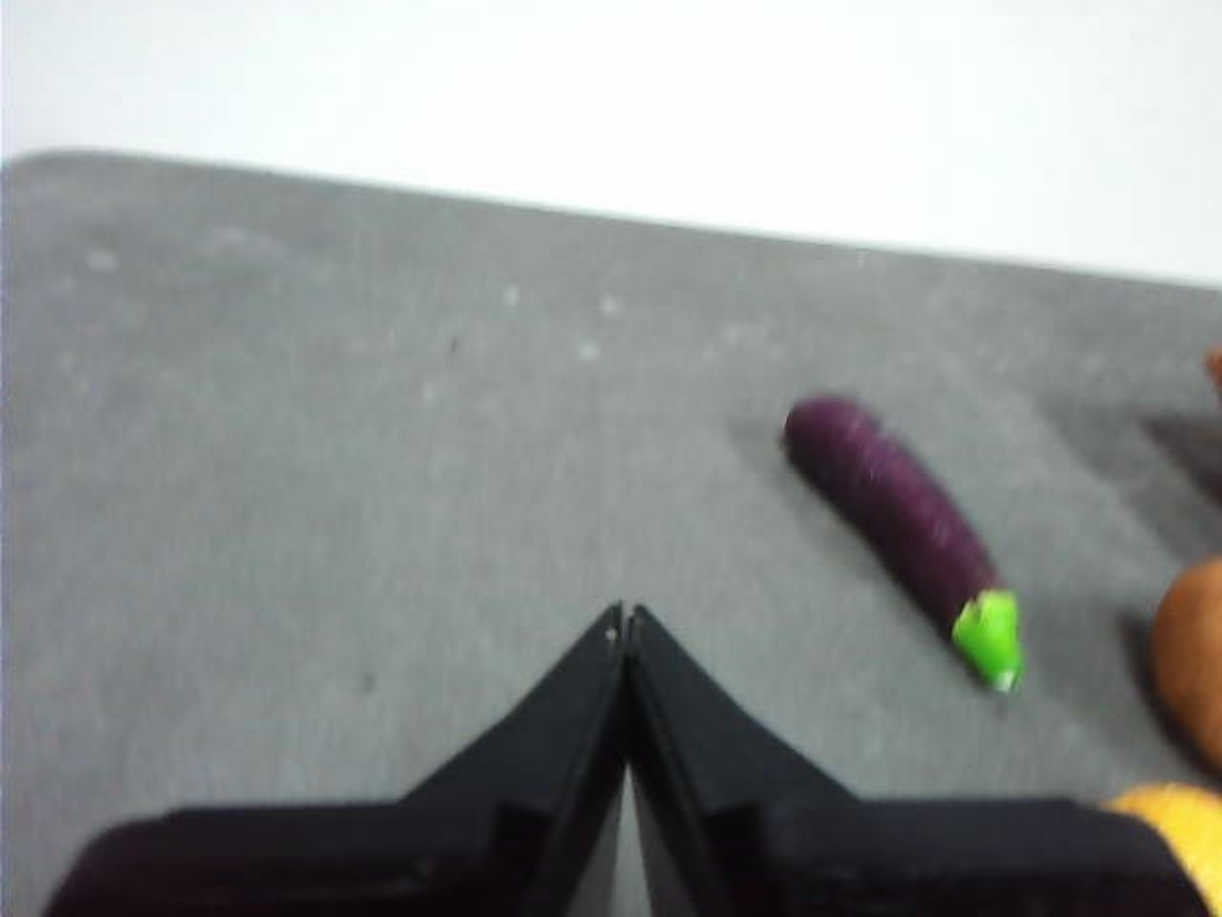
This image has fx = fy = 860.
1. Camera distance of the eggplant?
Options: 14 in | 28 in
14 in
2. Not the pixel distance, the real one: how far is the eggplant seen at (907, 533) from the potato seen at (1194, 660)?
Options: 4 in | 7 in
4 in
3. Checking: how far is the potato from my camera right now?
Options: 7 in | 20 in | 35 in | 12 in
12 in
